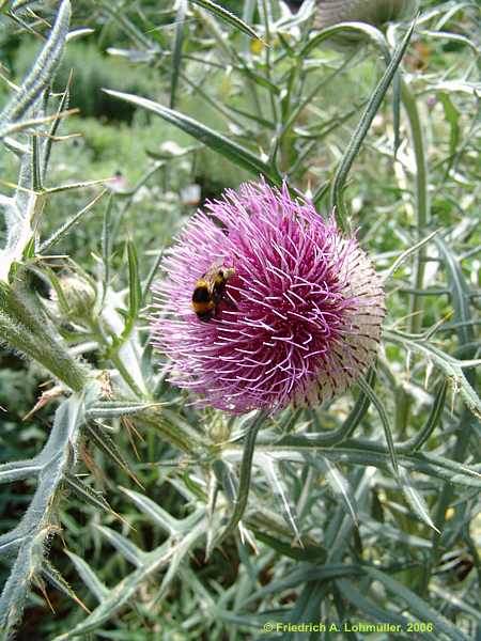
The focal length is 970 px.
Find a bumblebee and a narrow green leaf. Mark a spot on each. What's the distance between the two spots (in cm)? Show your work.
Bumblebee: pixel (211, 291), depth: about 26.6 cm
Narrow green leaf: pixel (363, 129), depth: about 26.0 cm
Gap across the image: about 5.9 cm
Depth gap = 26.6 - 26.0 = 0.6 cm
Straight-line distance = sqrt(gap across the image^2 + depth gap^2) = sqrt(5.9^2 + 0.6^2) = 5.9 cm
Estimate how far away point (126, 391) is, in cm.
30.3
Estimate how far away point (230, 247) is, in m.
0.279
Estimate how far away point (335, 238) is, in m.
0.271
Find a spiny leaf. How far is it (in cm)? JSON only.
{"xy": [206, 136], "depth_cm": 28.1}
